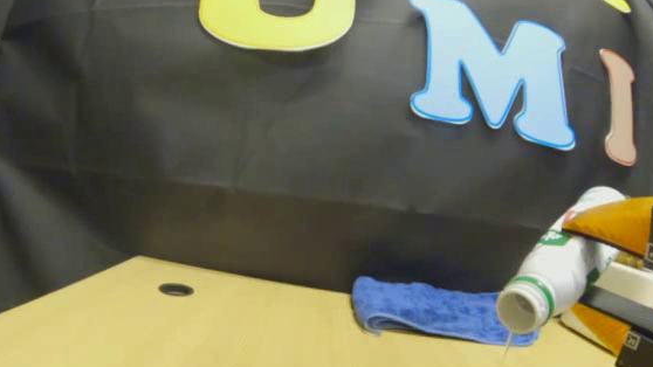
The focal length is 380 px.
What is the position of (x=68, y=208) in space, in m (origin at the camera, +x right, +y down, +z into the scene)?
(-0.528, 0.047, 0.631)

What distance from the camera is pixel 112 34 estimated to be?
62.9cm

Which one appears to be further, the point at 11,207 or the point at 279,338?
the point at 11,207

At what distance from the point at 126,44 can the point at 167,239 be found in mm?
469

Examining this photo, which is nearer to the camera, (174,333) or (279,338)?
(174,333)

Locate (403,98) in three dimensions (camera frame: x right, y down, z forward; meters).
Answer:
(0.151, -0.181, 0.682)

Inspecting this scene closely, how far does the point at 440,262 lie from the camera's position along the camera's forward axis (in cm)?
68.5

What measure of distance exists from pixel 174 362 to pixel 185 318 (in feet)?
0.435

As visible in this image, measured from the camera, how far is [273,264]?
2.238ft

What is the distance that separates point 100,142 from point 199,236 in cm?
29.6

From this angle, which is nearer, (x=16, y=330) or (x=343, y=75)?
(x=16, y=330)

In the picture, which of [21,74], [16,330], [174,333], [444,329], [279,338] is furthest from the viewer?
[21,74]

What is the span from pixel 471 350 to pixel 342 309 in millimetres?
235

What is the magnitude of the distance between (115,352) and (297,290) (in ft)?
1.327

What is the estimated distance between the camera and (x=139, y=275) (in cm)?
57.3

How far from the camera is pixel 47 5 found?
593 mm

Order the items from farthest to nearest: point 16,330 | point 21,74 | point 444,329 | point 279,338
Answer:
point 21,74
point 444,329
point 279,338
point 16,330

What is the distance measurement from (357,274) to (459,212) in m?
0.236

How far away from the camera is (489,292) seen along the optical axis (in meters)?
0.687

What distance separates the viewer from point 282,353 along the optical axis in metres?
0.391

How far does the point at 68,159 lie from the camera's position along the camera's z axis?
24.28 inches

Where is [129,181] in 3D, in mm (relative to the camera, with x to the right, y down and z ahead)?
(-373, -11, 638)

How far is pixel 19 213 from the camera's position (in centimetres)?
58.8
